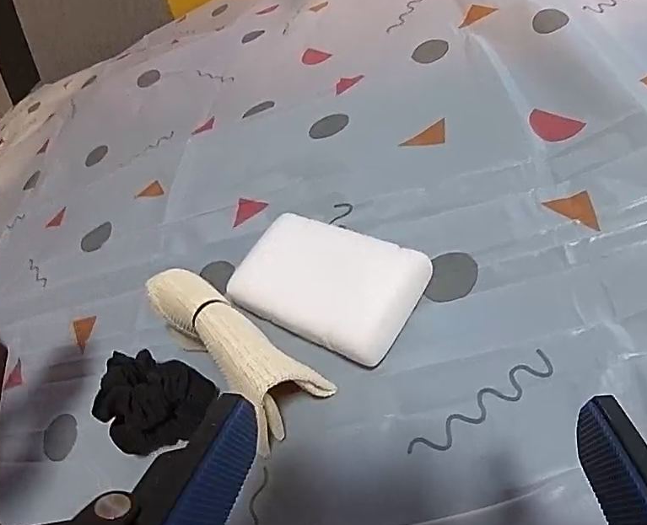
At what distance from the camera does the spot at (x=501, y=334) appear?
21.3 cm
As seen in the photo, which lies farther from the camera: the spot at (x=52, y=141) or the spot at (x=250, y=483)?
the spot at (x=52, y=141)
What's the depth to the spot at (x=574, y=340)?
19.6 cm
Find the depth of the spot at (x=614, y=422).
9.0 cm
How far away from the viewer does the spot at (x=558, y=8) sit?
31.1 cm
